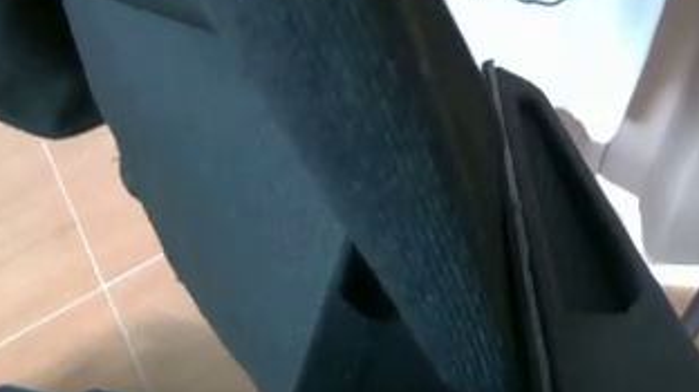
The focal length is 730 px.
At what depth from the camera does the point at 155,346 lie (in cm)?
123.1

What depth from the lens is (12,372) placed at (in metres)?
1.229

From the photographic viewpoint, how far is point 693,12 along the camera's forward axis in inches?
30.36

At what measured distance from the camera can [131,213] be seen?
4.456ft

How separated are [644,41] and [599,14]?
0.298ft

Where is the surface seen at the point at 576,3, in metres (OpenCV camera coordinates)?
(0.226, -0.192, 0.686)

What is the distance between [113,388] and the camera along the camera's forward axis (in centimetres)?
120.1

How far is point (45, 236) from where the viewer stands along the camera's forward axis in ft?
4.440

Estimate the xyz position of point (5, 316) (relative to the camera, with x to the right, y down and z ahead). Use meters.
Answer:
(-0.574, 0.198, 1.282)

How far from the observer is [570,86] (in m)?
0.808

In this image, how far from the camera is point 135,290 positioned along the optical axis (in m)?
1.286

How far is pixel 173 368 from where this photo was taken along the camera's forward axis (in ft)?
3.965

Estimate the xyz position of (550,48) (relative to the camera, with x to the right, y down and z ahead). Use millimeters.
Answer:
(214, -158, 744)
